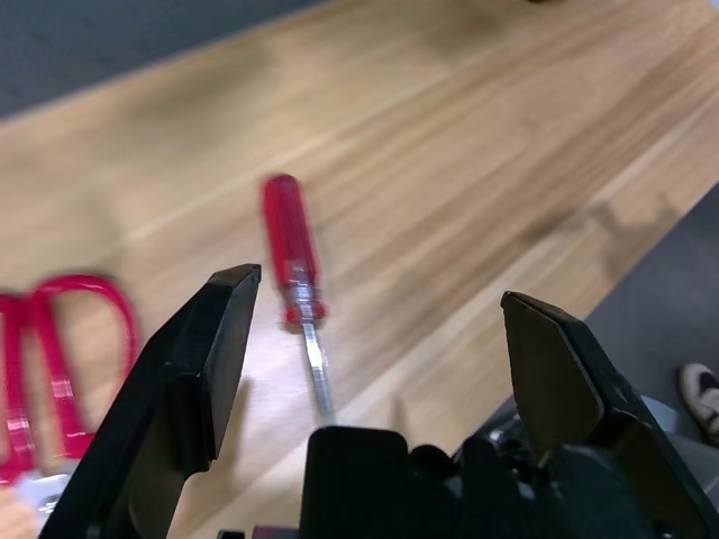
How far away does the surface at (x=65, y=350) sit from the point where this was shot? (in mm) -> The distance from the camera to the surface at (x=65, y=350) is 236 mm.
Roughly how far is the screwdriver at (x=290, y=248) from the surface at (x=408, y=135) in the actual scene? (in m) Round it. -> The vector from the screwdriver at (x=290, y=248) to the surface at (x=408, y=135) has a length of 0.13 m.
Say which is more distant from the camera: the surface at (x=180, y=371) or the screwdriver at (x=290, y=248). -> Looking at the surface at (x=180, y=371) and the screwdriver at (x=290, y=248), the one further back is the screwdriver at (x=290, y=248).
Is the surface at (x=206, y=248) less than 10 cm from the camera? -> No
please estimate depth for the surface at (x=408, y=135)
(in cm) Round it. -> The distance from the camera to the surface at (x=408, y=135) is 32 cm.
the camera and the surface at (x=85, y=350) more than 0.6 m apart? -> No
